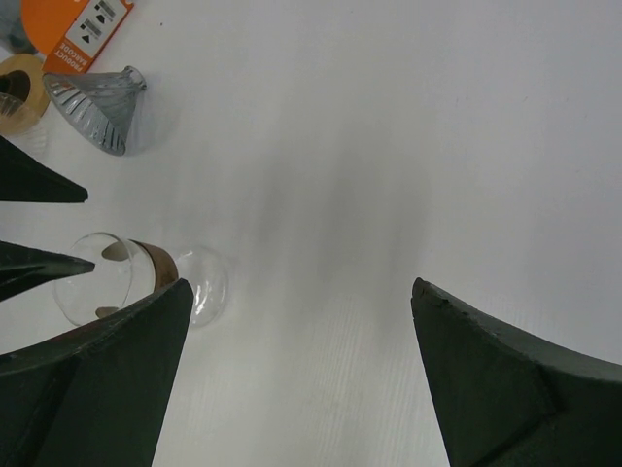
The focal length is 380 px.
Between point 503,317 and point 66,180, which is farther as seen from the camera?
point 503,317

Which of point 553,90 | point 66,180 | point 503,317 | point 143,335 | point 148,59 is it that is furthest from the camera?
point 148,59

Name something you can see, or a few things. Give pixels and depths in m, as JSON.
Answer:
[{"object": "tape roll", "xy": [17, 87], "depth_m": 0.524}, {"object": "orange packet", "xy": [83, 23], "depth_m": 0.468}, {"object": "dripper", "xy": [98, 102], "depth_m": 0.445}, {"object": "table", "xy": [389, 146], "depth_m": 0.374}]

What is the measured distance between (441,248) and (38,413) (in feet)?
1.065

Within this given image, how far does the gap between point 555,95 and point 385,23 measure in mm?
182

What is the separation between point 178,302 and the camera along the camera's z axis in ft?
0.433

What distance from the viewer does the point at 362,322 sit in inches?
13.81

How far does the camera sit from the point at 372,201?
1.209 ft

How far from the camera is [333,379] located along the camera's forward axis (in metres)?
0.349

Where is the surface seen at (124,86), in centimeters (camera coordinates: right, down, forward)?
(-22.6, -18.3, 45.8)

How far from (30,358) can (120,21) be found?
0.568 m

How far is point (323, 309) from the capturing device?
0.364 m

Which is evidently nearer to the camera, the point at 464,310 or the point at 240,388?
the point at 464,310

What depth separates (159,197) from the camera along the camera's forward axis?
440 millimetres

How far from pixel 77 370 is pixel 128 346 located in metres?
0.022

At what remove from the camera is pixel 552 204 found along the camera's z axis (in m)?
0.323

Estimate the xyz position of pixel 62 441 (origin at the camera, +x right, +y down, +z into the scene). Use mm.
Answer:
(-46, 38, 70)

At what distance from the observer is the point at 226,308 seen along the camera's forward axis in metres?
0.391
